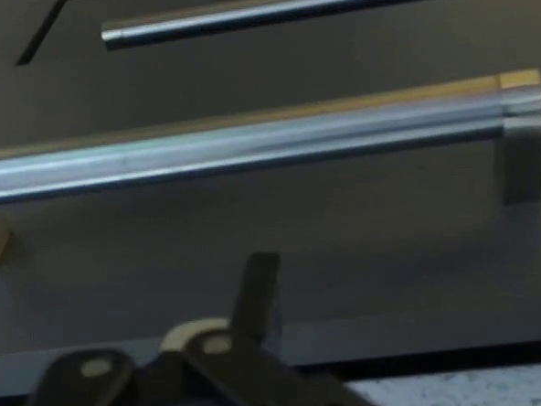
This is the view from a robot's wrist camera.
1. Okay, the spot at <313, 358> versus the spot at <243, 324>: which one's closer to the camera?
The nearer one is the spot at <243, 324>.
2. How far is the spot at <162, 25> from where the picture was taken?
Around 13.0 in.
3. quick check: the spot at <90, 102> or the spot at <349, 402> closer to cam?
The nearer one is the spot at <349, 402>.
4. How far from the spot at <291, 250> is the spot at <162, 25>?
The distance is about 6.8 in.
